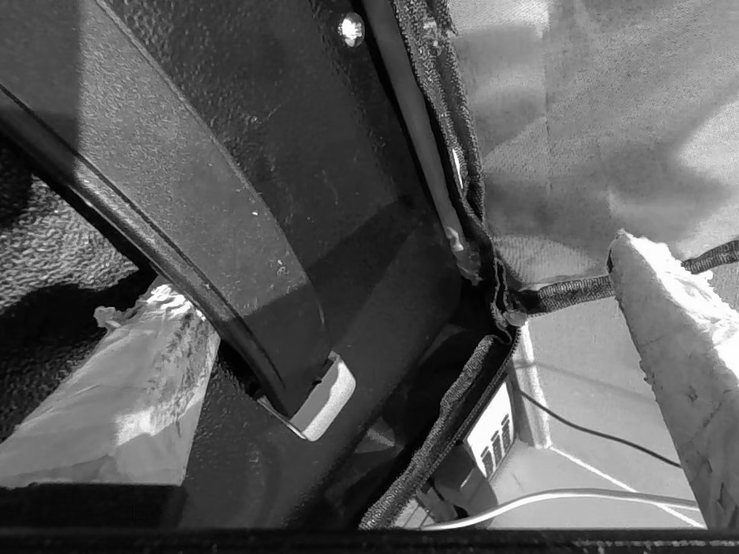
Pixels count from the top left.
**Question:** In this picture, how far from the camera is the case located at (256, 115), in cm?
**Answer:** 13.1 centimeters

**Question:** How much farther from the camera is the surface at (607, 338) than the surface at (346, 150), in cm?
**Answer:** 24.5 centimeters

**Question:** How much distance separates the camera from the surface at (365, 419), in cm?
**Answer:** 20.5 centimeters

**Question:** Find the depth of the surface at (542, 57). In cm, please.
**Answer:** 15.5 centimeters

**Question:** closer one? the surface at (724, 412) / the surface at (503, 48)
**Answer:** The surface at (724, 412)

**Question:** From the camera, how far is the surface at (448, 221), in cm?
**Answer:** 19.5 centimeters

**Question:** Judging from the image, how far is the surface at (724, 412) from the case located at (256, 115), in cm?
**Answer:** 12.0 centimeters

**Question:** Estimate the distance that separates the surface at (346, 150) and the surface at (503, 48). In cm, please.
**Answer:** 5.8 centimeters

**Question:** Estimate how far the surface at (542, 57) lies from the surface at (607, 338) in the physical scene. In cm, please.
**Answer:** 30.7 centimeters

